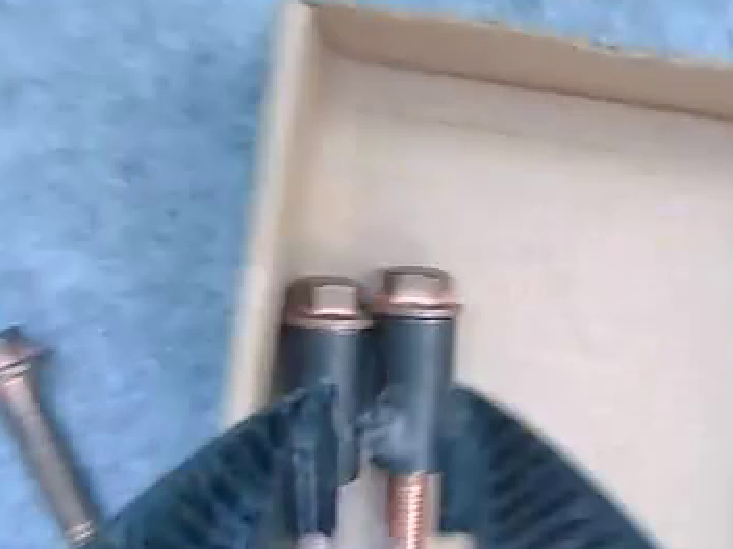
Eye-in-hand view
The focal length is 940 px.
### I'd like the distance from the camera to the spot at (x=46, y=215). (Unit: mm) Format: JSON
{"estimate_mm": 216}

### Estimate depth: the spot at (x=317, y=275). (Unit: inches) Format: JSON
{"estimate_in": 8.5}

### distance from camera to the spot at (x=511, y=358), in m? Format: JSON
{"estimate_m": 0.219}

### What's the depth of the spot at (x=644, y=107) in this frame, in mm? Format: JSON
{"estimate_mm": 215}

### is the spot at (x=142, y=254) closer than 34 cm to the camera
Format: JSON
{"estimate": true}

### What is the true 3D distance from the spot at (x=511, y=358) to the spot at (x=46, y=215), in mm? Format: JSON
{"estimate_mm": 111}

